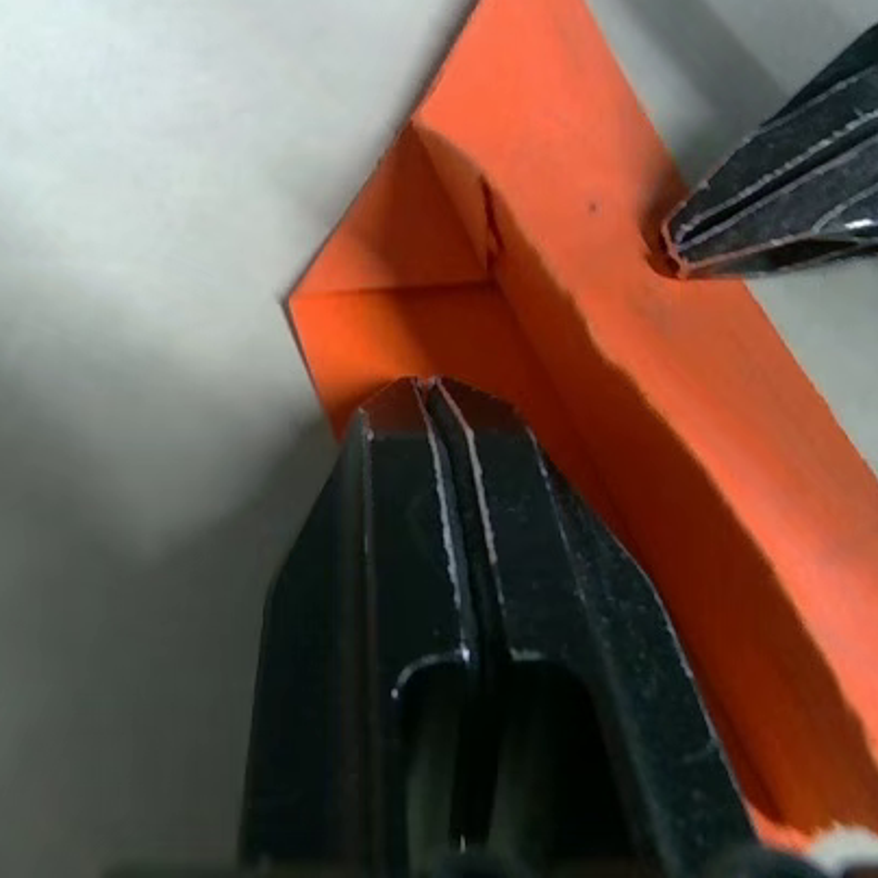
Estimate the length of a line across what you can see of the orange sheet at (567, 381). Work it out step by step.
Real size ≈ 9.4 cm
Edges: (407, 124), (844, 823)
Size in pixels = √((844 − 407)² + (823 − 124)²) = 824 px
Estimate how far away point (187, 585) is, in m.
0.08
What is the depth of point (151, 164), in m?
0.10
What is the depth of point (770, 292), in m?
0.13
